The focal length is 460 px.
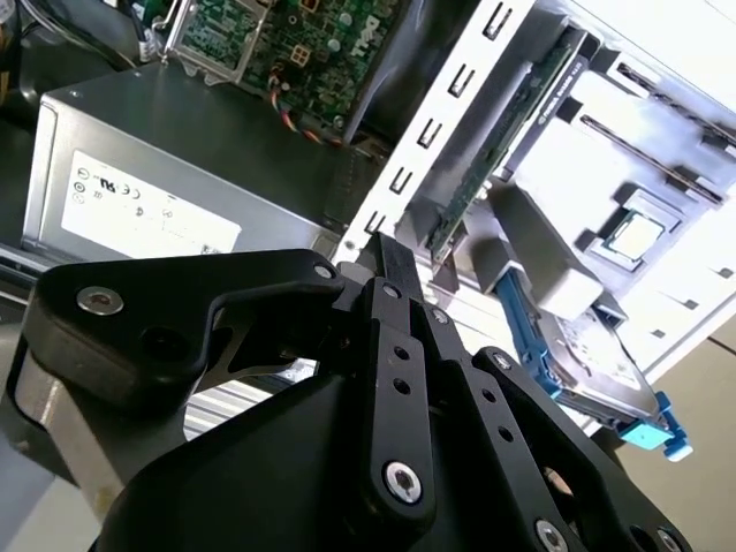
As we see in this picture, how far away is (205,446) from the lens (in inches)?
2.44

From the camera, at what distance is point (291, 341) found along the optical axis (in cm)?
11.4

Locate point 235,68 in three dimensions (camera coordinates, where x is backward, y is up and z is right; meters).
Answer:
(-0.297, 0.136, -0.087)

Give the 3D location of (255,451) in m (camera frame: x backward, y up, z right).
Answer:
(-0.064, -0.025, -0.016)

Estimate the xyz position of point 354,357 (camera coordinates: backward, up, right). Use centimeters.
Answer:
(-10.1, -1.8, -0.3)

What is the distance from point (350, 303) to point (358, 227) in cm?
8.7

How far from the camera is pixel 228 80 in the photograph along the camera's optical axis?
0.957 feet

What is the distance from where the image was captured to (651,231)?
36.7 centimetres

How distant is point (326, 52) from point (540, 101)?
141mm

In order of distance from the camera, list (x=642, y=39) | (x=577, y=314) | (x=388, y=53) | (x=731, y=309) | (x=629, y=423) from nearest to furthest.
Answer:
(x=388, y=53) → (x=577, y=314) → (x=629, y=423) → (x=642, y=39) → (x=731, y=309)

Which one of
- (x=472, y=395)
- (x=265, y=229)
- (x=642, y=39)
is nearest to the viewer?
(x=472, y=395)

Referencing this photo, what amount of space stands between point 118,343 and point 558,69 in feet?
0.87

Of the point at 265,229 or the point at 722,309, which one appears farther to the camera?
the point at 722,309

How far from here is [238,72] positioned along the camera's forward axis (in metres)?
0.29

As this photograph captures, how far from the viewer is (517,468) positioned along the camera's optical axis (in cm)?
7.4

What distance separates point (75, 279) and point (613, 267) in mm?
416

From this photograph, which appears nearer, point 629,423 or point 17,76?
point 629,423

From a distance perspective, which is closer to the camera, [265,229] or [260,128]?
[265,229]

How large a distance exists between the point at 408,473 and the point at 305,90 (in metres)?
0.30

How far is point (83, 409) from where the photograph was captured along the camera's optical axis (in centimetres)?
6.5

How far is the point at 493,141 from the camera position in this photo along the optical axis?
30.1cm

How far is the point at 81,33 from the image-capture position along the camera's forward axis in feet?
0.98

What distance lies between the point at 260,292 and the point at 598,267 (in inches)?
14.81
